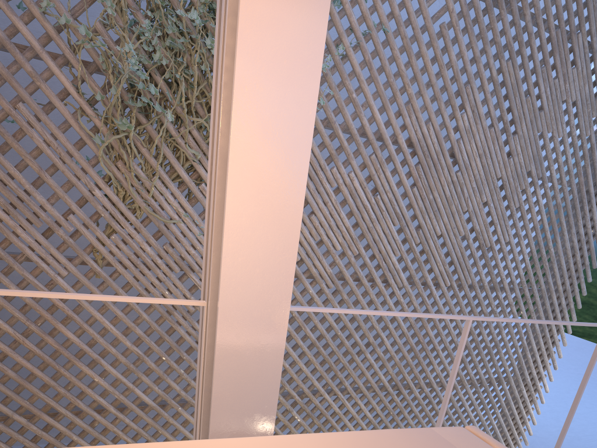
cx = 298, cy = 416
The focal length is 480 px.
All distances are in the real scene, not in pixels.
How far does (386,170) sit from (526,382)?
8.15 ft

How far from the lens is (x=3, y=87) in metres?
2.90

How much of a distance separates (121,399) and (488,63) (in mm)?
2793

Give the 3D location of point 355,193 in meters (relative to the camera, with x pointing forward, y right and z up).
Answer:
(2.67, 0.32, 1.24)

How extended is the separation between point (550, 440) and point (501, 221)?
10.3 ft

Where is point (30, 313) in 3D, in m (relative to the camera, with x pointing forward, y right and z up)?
(3.48, -1.94, 0.75)

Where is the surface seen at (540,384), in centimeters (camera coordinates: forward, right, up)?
(754, 381, 52)

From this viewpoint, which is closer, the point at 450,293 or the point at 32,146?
the point at 32,146

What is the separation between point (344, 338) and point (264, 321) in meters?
2.15

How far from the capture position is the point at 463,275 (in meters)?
3.35

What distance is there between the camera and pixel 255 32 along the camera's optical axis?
2.48 feet

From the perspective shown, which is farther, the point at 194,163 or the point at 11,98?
the point at 11,98

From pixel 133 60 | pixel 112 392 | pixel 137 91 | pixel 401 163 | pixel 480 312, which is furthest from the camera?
pixel 480 312

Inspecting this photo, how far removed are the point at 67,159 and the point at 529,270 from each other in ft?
10.3

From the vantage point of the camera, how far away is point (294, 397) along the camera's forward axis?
308 cm

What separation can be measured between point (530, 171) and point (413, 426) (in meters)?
1.92

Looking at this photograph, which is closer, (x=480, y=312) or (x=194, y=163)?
(x=194, y=163)

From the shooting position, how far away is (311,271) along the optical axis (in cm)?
275

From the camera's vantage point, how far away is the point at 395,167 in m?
2.74

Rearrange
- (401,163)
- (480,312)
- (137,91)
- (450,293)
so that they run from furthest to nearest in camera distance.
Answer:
(450,293) → (480,312) → (401,163) → (137,91)

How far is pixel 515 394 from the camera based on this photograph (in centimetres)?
422

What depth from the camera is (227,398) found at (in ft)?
3.34

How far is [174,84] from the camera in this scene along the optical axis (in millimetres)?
2032
